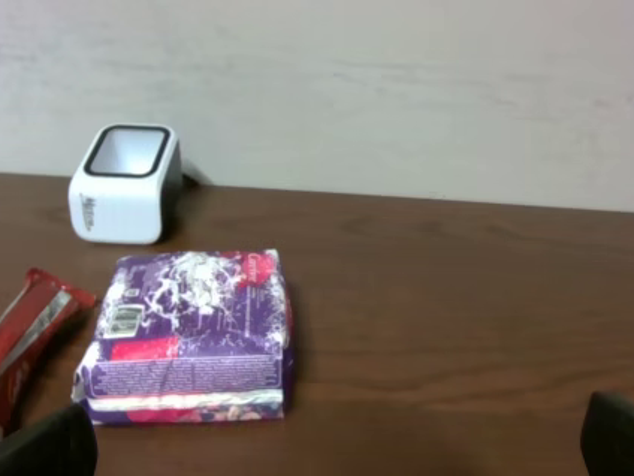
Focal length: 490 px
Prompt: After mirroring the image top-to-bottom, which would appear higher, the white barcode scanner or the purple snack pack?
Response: the purple snack pack

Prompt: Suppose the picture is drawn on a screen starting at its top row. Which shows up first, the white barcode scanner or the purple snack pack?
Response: the white barcode scanner

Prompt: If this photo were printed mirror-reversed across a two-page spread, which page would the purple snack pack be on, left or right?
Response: right

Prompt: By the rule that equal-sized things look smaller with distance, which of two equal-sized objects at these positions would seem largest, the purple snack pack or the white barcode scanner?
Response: the purple snack pack

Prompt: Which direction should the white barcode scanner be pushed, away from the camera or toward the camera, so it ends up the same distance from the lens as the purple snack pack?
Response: toward the camera

